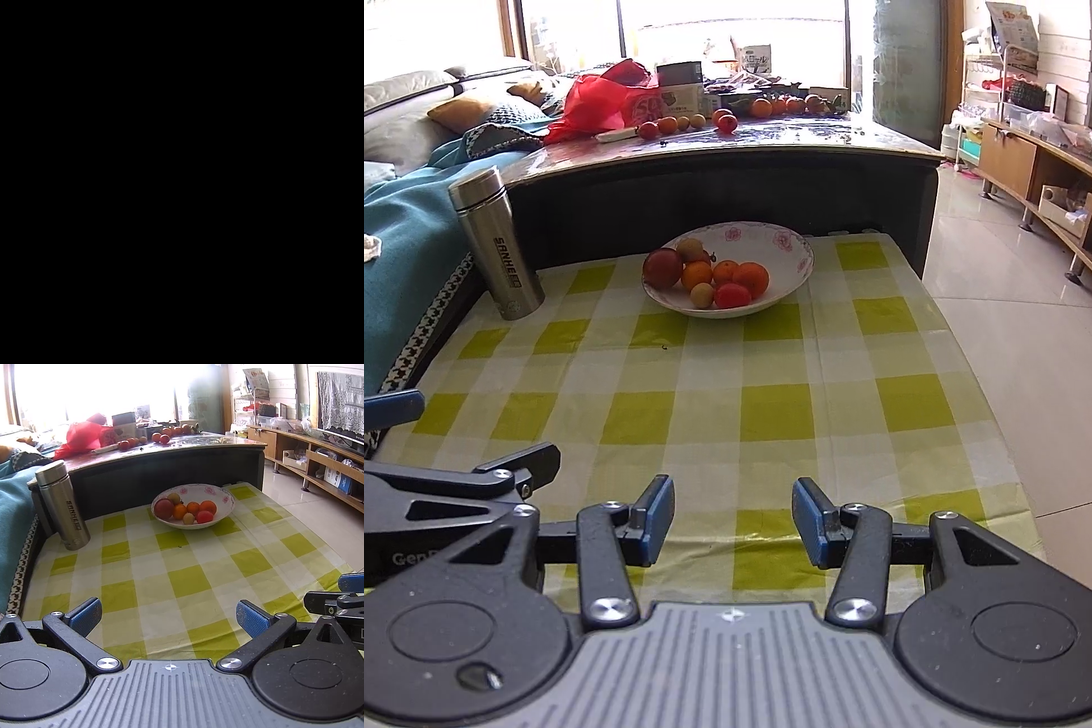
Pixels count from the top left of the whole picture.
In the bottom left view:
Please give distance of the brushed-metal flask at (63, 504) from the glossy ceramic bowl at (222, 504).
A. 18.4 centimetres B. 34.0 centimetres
B.
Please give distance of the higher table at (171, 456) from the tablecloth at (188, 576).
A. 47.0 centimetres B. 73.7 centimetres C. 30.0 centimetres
C.
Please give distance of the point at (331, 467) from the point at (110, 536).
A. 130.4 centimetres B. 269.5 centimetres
A.
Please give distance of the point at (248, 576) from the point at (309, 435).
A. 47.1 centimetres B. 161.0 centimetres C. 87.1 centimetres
B.
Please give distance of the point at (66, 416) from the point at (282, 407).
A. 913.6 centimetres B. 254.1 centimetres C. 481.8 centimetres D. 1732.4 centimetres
B.
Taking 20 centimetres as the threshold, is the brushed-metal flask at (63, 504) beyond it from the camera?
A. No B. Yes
B.
